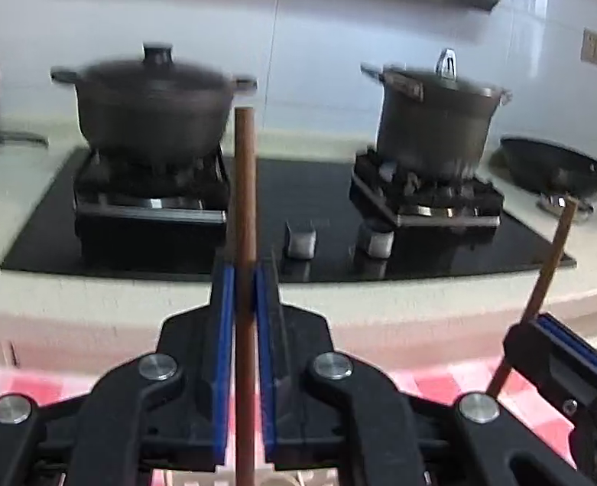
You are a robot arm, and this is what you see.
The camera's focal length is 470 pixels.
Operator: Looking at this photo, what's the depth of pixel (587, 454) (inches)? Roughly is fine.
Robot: 4 inches
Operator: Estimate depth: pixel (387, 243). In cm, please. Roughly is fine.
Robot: 59 centimeters
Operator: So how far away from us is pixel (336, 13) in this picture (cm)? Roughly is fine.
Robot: 91 centimeters
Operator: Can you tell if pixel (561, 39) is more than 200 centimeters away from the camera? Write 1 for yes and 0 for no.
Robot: 0
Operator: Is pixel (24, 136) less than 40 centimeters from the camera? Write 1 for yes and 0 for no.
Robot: 0
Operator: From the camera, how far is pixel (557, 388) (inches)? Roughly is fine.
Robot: 5 inches
